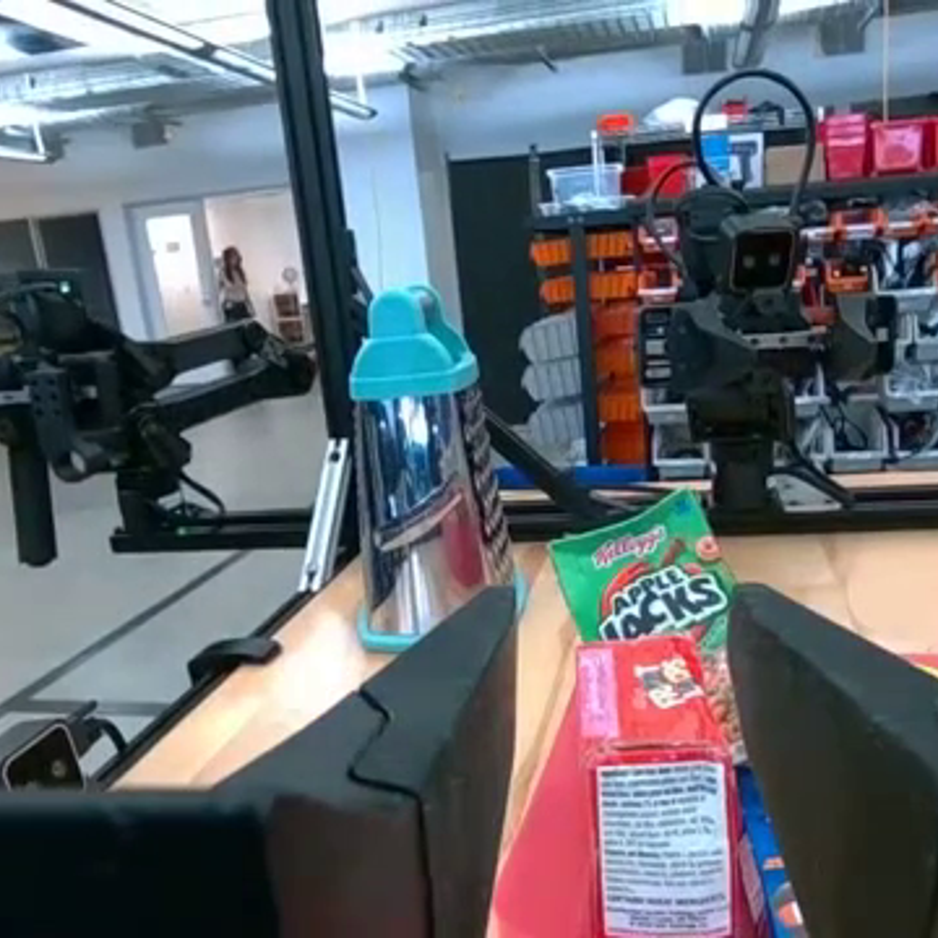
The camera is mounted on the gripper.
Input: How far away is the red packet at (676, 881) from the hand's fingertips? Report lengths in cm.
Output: 15.9 cm.
